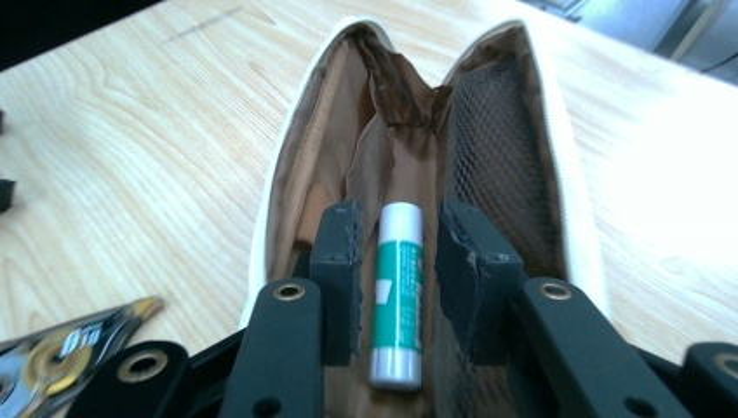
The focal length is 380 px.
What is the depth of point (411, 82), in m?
0.24
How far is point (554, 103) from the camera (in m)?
0.14
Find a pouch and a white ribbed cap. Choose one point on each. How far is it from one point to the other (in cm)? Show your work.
Pouch: pixel (455, 143), depth ≈ 19.6 cm
White ribbed cap: pixel (401, 222), depth ≈ 20.8 cm
Gap across the image ≈ 4.9 cm
Depth gap = 20.8 - 19.6 = 1.2 cm
Total distance = √(gap across the image² + depth gap²) = √(4.9² + 1.2²) = 5.0 cm
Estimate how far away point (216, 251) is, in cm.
23.4
